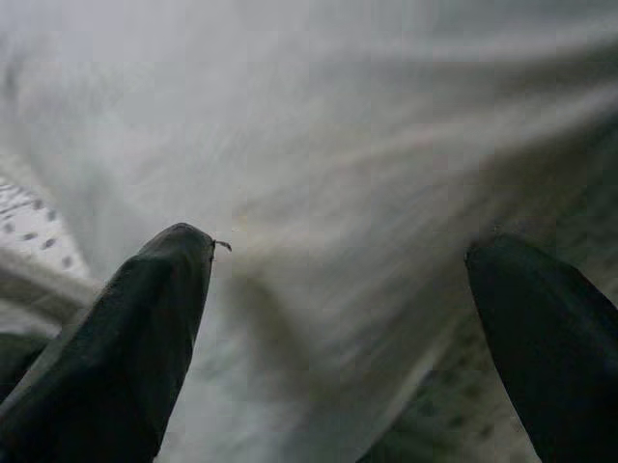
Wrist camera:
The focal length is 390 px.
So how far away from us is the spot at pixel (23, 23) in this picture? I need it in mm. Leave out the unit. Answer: 166
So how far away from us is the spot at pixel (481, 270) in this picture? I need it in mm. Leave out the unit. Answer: 95
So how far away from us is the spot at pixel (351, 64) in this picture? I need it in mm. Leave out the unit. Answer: 119
